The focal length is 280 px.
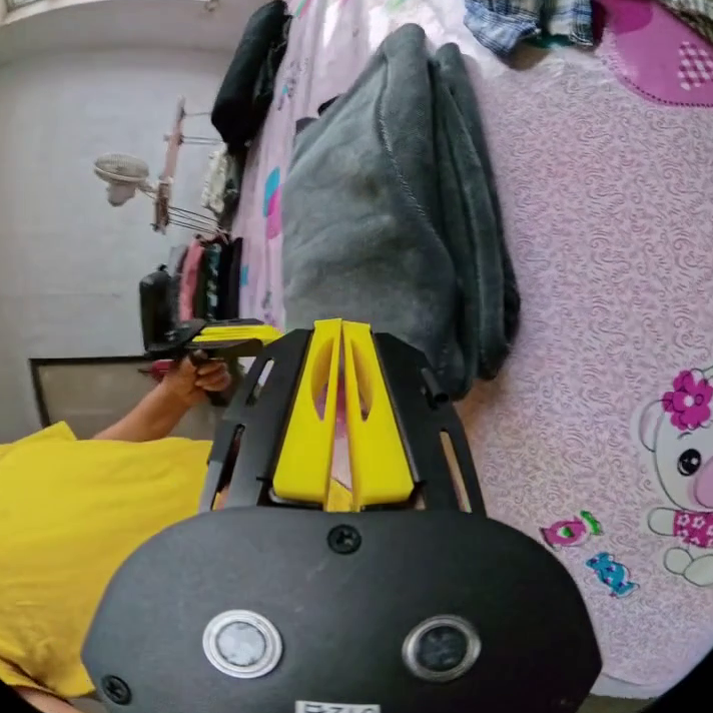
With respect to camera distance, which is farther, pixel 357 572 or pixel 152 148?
pixel 152 148

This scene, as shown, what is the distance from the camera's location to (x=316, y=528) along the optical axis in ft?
0.162

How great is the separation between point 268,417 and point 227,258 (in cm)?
111.5

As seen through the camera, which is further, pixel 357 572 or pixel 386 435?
pixel 386 435

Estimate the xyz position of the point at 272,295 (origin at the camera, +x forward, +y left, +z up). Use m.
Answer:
(0.692, 0.216, 0.154)

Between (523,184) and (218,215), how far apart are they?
1510mm

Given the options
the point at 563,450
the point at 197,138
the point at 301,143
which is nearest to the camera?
the point at 563,450

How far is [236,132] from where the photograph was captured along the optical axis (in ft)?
2.907

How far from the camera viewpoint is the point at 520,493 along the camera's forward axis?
0.187m

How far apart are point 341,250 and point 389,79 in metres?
0.167

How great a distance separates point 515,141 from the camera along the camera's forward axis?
0.532 feet

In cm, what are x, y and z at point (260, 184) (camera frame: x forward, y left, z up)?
(83.3, 33.6, 60.0)

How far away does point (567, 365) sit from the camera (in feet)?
0.531

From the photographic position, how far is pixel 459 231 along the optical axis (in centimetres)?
18.2

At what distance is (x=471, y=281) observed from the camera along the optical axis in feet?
0.596

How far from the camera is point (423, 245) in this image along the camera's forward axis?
18.3 cm

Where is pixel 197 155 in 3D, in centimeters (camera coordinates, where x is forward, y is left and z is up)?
(149.2, 115.3, 143.1)

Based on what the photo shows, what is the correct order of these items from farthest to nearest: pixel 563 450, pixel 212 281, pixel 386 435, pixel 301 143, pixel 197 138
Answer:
pixel 197 138, pixel 212 281, pixel 301 143, pixel 563 450, pixel 386 435

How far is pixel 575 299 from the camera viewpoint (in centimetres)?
15.3

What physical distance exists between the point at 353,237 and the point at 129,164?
1.323 metres

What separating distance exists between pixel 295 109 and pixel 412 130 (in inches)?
25.47

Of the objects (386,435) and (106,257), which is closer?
(386,435)
